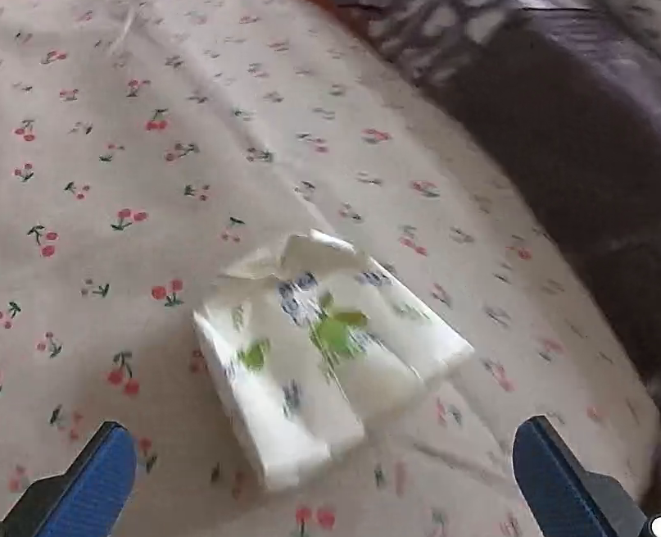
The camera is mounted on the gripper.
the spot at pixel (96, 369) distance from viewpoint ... 18 cm
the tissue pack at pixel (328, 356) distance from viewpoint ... 18 cm
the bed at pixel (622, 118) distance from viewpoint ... 29 cm
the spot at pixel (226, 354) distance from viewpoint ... 17 cm
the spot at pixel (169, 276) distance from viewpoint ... 21 cm
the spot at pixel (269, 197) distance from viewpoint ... 25 cm
